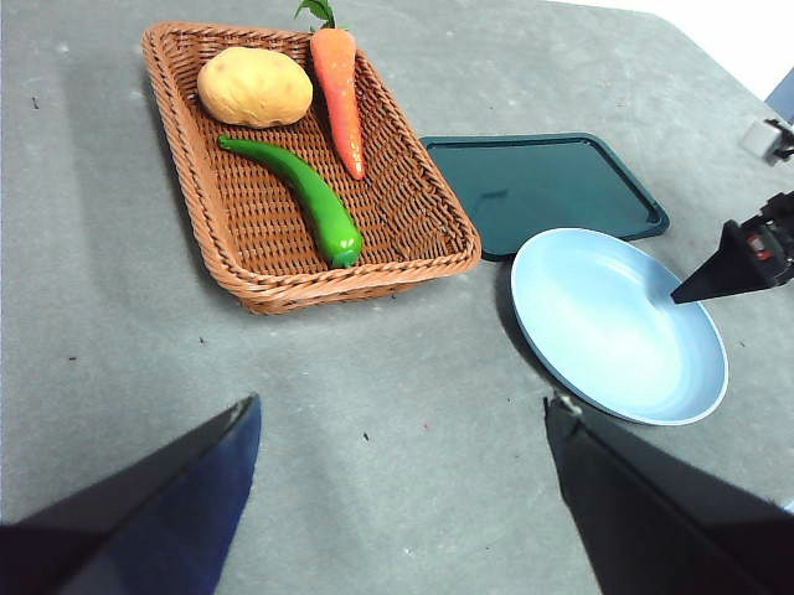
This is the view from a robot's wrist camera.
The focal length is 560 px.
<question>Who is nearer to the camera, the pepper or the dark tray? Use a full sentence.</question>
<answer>Depth-wise, of the pepper and the dark tray, the nearer is the pepper.</answer>
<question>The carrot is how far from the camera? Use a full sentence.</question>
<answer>The distance from the camera to the carrot comes out to 48.9 cm.</answer>
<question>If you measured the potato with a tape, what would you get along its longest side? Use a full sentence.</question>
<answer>The span of the potato along its longest direction is 9.0 cm.</answer>
